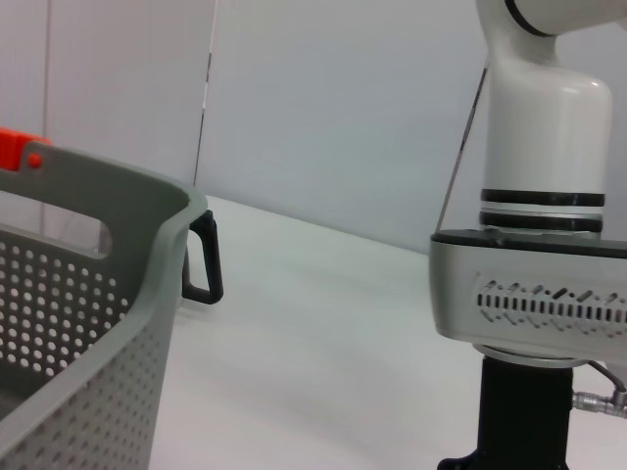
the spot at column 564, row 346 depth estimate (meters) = 0.277
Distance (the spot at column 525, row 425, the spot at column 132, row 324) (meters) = 0.198
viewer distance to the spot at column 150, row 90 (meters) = 0.720
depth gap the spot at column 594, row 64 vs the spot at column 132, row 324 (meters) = 0.517
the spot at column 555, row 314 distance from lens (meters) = 0.276
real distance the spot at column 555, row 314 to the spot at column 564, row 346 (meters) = 0.015
